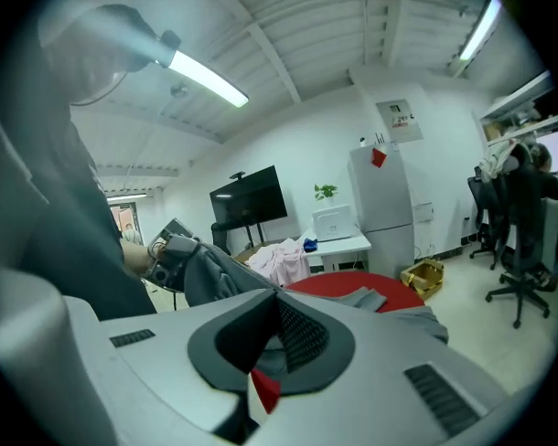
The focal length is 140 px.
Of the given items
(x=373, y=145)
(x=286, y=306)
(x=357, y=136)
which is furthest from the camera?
(x=357, y=136)

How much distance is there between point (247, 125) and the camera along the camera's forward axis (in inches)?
85.62

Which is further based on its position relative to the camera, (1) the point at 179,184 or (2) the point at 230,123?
(1) the point at 179,184

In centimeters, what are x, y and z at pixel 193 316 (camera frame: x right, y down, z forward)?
(-4.8, 5.3, 6.1)

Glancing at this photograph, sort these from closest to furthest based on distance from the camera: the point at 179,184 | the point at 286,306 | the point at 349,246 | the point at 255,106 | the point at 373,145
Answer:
1. the point at 286,306
2. the point at 349,246
3. the point at 373,145
4. the point at 255,106
5. the point at 179,184

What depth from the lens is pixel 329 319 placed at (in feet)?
0.211

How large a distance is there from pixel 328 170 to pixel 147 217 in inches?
209.17

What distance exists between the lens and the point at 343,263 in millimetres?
1859

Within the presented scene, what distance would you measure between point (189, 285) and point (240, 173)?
200.1cm

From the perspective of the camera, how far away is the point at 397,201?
1.081m

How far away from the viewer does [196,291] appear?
15.6cm

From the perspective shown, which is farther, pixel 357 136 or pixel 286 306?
pixel 357 136

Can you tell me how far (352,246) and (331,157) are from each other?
1426 millimetres

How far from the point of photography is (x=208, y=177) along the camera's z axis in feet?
8.854

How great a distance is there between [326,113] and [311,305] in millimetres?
2364

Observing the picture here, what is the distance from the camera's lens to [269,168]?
1.710 m

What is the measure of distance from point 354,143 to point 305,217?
123.4 centimetres

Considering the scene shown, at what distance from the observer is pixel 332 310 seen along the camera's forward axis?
0.240 feet

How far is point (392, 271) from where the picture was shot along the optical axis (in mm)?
1186

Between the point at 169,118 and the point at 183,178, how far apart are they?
1940mm

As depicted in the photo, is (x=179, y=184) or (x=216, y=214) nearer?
(x=216, y=214)

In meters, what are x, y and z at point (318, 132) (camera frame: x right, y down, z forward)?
(0.574, -1.292, 1.746)

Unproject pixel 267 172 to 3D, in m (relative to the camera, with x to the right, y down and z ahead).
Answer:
(-0.147, -0.658, 1.726)
